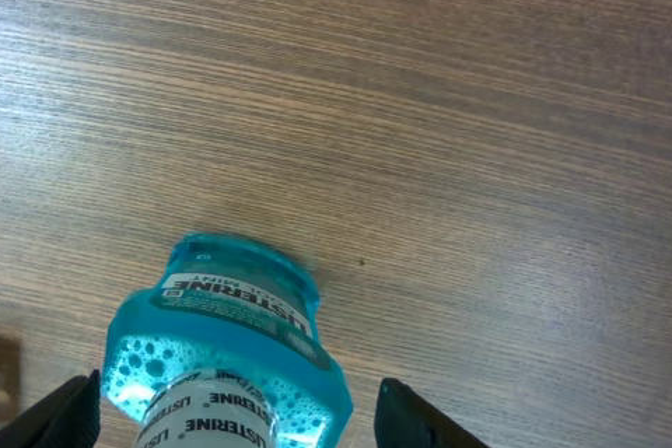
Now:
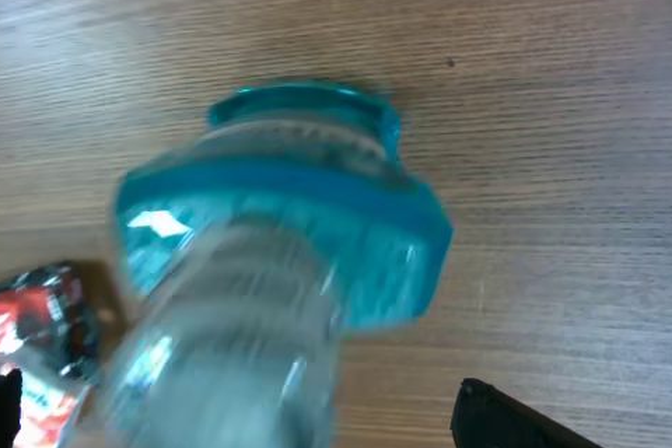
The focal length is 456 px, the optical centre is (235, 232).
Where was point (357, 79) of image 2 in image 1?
[293, 252]
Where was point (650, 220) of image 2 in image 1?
[476, 416]
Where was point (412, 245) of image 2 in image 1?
[324, 415]
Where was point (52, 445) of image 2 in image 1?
out of view
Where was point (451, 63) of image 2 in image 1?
[362, 263]
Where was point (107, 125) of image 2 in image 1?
[73, 223]
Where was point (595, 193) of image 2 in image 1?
[443, 386]
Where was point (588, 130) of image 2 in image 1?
[445, 338]
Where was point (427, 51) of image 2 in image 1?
[348, 248]
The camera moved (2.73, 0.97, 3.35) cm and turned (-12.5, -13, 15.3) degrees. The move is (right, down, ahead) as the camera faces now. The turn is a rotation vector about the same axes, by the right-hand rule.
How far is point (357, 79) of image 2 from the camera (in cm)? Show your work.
In image 1: (293, 252)
Lens distortion: small
Corrected for the turn = (293, 252) rotated by (12.5, 13, -15.3) degrees = (394, 119)
Disparity in y = 119 − 79 = 40 px
Pixels from centre = 119 − 232 = -113 px
Depth = (focal length × move down − pixels from centre × move ahead) / disparity = (456 × 0.97 − (-113) × 3.35) / 40 = (442.32 − (-378.55)) / 40 = 820.87 / 40 = 20.5 cm
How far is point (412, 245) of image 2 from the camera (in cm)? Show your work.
In image 1: (324, 415)
Lens distortion: small
Corrected for the turn = (324, 415) rotated by (12.5, 13, -15.3) degrees = (464, 274)
Disparity in x = 464 − 412 = 52 px
Pixels from centre = 464 − 235 = 229 px
Depth = (focal length × move right − pixels from centre × move ahead) / disparity = (456 × 2.73 − 229 × 3.35) / 52 = (1244.88 − 767.15) / 52 = 477.73 / 52 = 9.2 cm
